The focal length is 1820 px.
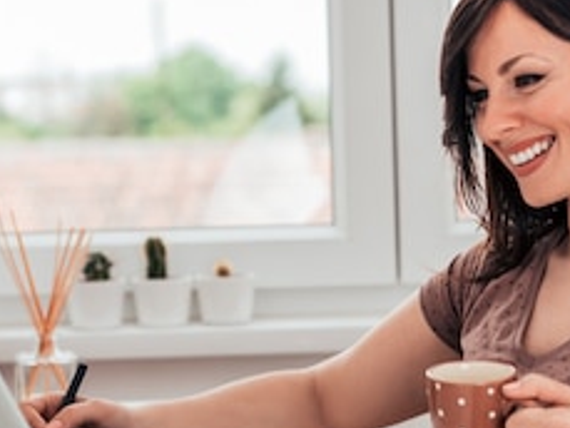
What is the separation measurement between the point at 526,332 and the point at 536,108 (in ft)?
0.71

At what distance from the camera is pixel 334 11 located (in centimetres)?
255

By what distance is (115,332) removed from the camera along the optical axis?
8.05ft

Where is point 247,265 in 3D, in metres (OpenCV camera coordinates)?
(-0.05, 0.07, 2.57)

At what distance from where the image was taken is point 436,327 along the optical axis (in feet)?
6.32

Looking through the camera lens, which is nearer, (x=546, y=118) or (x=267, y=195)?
(x=546, y=118)

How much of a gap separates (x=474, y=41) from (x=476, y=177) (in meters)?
0.22

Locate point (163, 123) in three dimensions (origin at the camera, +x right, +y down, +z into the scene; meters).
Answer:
(-0.17, -0.13, 2.59)

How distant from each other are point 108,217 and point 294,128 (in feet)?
0.98

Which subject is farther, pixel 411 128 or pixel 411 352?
pixel 411 128

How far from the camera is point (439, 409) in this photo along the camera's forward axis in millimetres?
1422

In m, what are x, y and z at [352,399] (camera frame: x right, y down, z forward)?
(0.07, 0.20, 1.92)

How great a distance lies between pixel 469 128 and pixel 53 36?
886 mm

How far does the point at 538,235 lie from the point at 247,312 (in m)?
0.69

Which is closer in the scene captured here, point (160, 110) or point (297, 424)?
point (297, 424)

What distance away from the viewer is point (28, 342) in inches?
95.4

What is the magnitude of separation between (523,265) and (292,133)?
782 mm

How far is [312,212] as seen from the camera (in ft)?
8.53

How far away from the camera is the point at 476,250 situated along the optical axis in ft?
6.35

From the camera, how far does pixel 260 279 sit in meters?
2.56

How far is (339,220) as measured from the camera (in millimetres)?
2576
